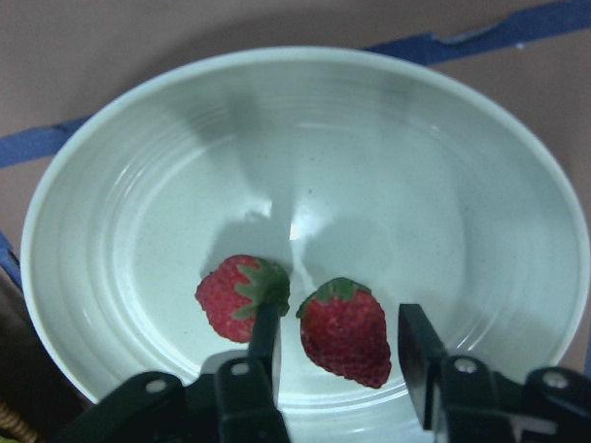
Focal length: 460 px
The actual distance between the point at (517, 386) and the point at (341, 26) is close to 10.7 centimeters.
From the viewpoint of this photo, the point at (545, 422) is 9.6 centimeters away.
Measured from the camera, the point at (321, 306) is 15.8 centimeters away.
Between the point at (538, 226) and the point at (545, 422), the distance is 7.2 centimeters.
